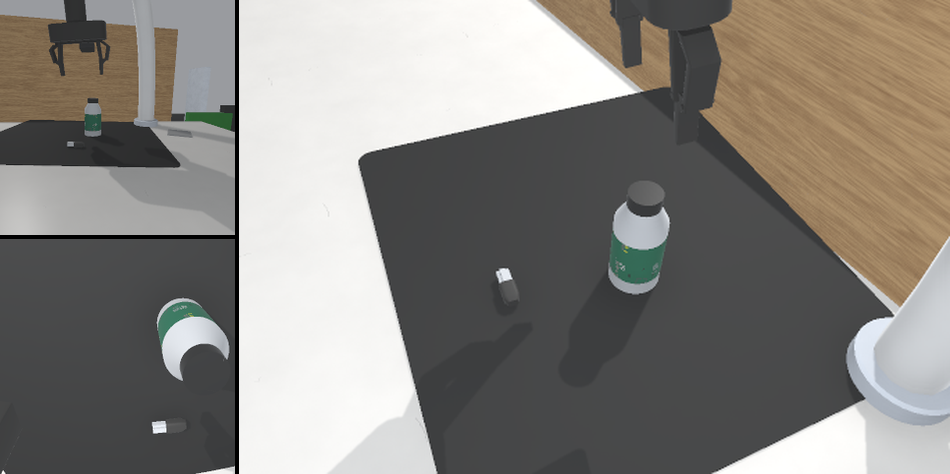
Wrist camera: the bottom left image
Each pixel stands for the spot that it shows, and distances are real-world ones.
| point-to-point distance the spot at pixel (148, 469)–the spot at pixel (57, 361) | 18.4 centimetres. |
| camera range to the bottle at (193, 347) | 16.3 centimetres. |
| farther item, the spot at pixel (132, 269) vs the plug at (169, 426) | The plug at (169, 426). |
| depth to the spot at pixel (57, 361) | 28.0 centimetres. |
